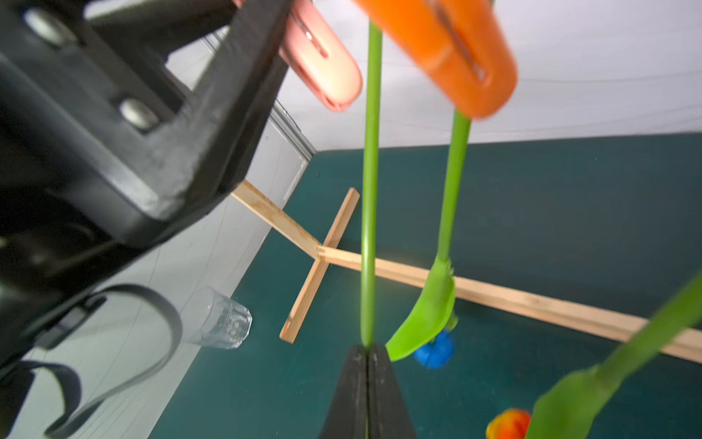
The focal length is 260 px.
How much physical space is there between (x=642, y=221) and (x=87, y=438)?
2.828 ft

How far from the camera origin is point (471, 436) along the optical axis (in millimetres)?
257

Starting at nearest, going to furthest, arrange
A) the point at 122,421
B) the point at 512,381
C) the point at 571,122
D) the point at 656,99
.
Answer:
1. the point at 512,381
2. the point at 656,99
3. the point at 571,122
4. the point at 122,421

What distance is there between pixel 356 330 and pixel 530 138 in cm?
39.9

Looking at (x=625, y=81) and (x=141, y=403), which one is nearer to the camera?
(x=625, y=81)

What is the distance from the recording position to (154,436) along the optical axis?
1.510 ft

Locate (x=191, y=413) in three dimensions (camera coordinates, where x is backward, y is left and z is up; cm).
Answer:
(-44.8, 26.4, -29.9)

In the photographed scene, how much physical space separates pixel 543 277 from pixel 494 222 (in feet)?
0.298

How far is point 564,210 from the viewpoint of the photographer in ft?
1.072

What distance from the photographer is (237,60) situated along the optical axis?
2.71 inches

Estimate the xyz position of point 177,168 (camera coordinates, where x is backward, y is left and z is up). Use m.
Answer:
(-0.063, 0.041, 0.011)

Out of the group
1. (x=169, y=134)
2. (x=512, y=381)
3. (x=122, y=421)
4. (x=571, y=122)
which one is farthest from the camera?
(x=122, y=421)

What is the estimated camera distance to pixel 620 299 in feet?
0.833

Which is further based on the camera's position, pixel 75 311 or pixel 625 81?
pixel 625 81

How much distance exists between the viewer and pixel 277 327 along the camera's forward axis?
1.499ft

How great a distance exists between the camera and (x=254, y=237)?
2.045ft

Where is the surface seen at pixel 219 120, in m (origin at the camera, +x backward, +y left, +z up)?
(-0.067, 0.033, 0.023)

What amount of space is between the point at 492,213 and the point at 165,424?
24.62 inches

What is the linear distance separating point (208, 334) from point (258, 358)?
8.7 cm

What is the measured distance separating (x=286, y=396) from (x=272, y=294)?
0.561ft

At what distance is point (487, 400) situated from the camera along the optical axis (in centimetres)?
26.6

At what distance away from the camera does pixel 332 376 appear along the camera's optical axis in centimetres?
36.2

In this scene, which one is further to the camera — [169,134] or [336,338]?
[336,338]
